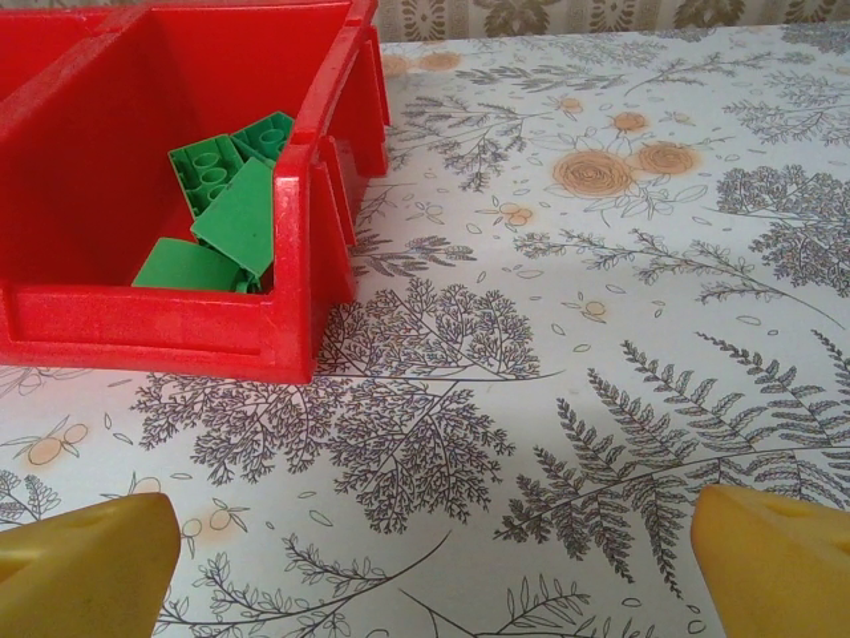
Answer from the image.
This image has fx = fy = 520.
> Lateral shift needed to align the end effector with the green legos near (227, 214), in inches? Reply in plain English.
Close to 3.0 in to the left.
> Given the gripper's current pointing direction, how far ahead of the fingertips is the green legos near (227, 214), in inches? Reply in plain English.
The green legos near (227, 214) is 4.9 in ahead.
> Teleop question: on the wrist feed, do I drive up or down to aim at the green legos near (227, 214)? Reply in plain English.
Up in the wrist-cam view.
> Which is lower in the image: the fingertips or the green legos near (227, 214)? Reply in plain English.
The fingertips are lower in the image.
